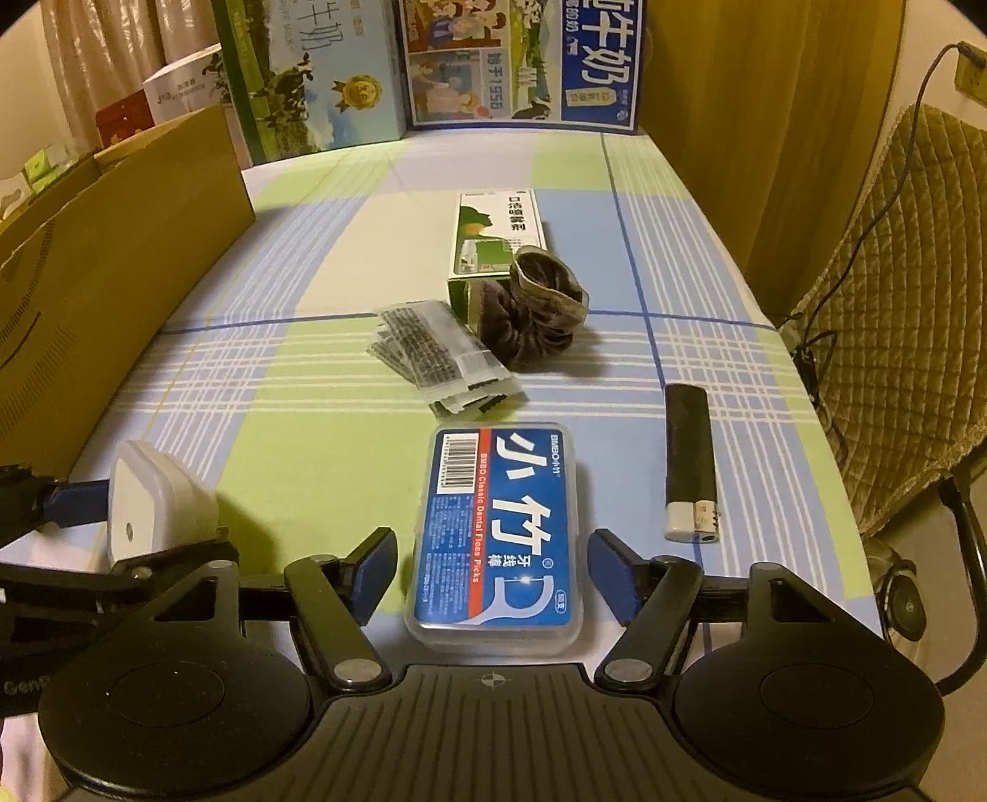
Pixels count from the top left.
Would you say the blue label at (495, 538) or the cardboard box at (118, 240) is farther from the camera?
cardboard box
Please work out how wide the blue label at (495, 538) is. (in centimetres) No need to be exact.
4
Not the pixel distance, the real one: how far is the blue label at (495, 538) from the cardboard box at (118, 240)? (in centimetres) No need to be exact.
31
